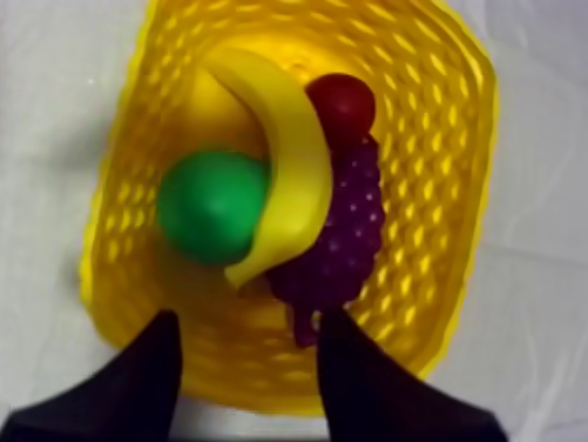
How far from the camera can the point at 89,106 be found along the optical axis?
25.8 centimetres

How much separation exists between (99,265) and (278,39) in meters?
0.185

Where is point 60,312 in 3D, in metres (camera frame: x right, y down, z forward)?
(-0.148, 0.058, 0.260)

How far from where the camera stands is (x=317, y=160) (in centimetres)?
22.7

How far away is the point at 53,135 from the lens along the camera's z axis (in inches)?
9.99

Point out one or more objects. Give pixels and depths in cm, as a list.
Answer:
- green pear [205,209]: 22.0 cm
- banana [285,153]: 22.7 cm
- small red fruit [342,105]: 25.4 cm
- yellow basket [452,176]: 24.2 cm

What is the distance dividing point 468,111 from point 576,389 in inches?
12.67

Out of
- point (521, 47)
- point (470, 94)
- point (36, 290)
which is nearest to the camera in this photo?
point (470, 94)

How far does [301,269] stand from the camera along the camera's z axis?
0.251 m

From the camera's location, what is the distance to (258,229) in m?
0.223

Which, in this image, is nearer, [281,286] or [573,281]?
[281,286]

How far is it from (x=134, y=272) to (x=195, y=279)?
0.050 m

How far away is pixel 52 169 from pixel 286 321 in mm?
174

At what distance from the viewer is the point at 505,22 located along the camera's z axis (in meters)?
0.323

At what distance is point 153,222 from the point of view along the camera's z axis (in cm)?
23.6

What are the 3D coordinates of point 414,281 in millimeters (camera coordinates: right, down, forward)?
(69, 34, 251)

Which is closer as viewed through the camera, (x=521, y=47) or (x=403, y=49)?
(x=403, y=49)

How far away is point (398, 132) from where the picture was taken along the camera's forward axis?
0.939 feet
